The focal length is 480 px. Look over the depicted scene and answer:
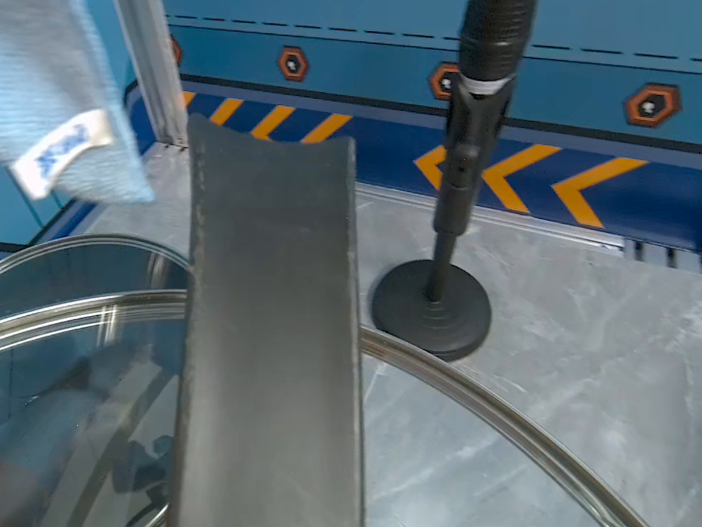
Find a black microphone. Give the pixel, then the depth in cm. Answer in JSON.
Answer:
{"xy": [496, 30], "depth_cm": 34.4}

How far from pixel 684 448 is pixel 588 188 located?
0.968 ft

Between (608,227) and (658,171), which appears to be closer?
(658,171)

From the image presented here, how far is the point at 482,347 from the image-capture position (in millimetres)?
490

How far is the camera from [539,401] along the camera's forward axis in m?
0.46

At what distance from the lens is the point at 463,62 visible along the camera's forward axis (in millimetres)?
369

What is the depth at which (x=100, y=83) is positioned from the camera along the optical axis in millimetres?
172

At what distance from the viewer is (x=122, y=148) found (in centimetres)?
18.9

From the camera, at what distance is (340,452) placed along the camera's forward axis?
7.5cm

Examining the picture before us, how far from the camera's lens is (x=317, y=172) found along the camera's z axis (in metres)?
0.10

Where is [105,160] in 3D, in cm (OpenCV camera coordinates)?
(-10.2, -4.0, 18.5)

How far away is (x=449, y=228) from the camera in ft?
1.40

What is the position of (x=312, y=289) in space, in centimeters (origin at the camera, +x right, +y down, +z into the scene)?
(-0.8, 0.5, 8.7)

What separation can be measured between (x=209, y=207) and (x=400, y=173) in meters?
0.62

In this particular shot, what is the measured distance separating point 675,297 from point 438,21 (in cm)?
35.7

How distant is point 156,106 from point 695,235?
0.72 metres

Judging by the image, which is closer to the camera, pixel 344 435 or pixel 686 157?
pixel 344 435

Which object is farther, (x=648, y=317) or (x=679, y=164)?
(x=679, y=164)
